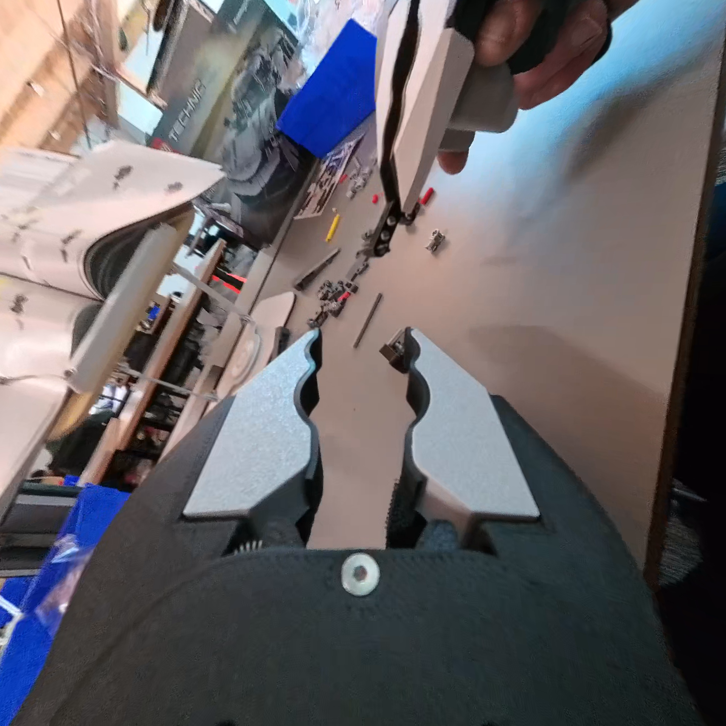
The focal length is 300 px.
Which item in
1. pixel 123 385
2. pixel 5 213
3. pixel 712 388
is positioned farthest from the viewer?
pixel 123 385

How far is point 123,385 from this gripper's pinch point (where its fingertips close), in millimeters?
4222

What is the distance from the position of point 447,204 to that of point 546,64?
106 mm

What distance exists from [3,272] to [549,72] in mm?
550

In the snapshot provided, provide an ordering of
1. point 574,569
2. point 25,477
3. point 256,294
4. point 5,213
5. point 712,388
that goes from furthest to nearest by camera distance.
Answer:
1. point 256,294
2. point 5,213
3. point 25,477
4. point 712,388
5. point 574,569

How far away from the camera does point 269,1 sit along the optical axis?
2.008 m

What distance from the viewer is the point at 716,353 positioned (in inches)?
4.54

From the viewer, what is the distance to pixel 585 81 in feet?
0.650

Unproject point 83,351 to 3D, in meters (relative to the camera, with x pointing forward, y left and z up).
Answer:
(0.313, 0.288, 0.012)

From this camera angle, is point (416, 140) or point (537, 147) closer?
point (416, 140)

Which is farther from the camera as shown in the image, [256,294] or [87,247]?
[256,294]

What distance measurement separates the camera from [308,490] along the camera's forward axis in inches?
2.86

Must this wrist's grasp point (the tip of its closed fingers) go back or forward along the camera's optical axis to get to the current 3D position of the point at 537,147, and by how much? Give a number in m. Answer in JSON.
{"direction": "forward", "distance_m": 0.055}

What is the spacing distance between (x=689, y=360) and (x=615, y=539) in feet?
0.342

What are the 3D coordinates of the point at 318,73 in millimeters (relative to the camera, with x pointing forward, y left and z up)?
(472, 69, 449)

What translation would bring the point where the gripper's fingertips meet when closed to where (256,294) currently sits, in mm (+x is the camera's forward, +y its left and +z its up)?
(460, 215, 122)

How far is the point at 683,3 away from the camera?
0.550 ft

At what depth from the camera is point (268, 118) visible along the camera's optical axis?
624 millimetres

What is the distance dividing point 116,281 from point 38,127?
7.421 m

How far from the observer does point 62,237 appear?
321mm

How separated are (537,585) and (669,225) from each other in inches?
6.44

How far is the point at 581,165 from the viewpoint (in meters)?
0.176

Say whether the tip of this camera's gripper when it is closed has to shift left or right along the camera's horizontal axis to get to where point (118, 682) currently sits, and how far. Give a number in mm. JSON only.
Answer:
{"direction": "left", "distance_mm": 31}

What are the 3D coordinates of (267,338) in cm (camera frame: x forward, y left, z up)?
(44.7, 14.1, 3.5)

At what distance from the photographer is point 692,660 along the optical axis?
0.097 meters

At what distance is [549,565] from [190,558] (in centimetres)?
6.4
